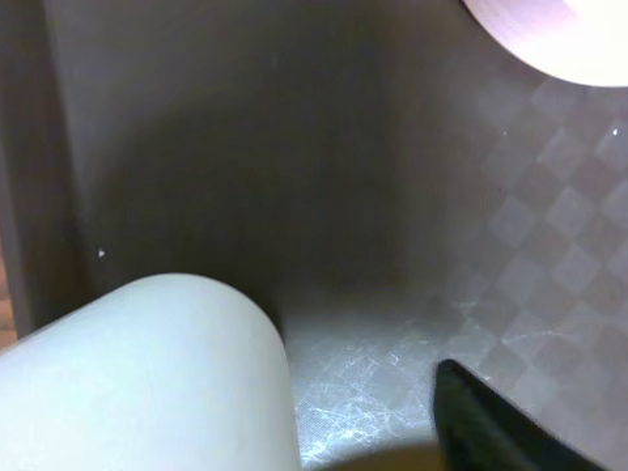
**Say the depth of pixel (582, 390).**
about 13.1 cm

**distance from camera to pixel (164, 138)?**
about 12.3 cm

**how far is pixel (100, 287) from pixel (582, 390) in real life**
about 15.1 cm

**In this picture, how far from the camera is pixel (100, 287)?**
about 12.5 cm

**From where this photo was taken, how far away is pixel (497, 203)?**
about 12.7 cm

